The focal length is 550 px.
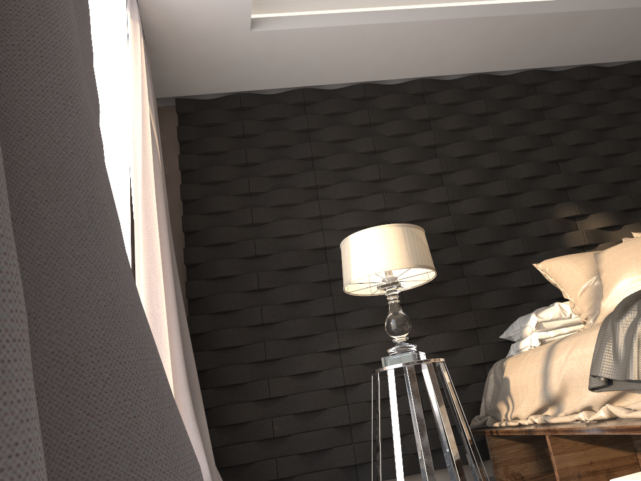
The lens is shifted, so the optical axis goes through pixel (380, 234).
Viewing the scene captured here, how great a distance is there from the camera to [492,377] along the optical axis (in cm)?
293

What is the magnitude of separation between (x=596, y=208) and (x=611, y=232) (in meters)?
0.18

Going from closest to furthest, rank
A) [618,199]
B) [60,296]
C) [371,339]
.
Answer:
[60,296] < [371,339] < [618,199]

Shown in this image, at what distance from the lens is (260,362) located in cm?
301

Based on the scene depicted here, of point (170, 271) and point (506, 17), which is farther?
point (506, 17)

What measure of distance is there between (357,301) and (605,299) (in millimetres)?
1372

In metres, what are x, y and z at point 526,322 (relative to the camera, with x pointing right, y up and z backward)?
(0.75, -0.45, -2.85)

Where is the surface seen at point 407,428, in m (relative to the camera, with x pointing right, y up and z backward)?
(0.14, -1.03, -2.94)

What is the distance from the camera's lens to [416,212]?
3357 millimetres

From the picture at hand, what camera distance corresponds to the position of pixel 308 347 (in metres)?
3.05

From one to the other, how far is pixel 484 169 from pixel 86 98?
3.23 metres

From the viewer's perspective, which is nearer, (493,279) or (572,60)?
(493,279)

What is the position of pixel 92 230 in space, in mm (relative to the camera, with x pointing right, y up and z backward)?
(-200, 3, -382)

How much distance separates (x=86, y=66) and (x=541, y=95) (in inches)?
140

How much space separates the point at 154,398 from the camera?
0.37 metres

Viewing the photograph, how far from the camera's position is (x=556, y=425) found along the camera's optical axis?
1.98 m

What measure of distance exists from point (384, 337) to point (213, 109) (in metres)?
1.76

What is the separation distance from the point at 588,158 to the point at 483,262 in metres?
1.05

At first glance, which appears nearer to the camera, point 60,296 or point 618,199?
point 60,296

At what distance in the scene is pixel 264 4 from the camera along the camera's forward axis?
3.10 meters

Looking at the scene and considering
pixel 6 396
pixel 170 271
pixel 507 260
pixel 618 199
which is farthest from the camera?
pixel 618 199

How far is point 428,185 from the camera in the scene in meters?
3.45

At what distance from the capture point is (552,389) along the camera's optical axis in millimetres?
2128
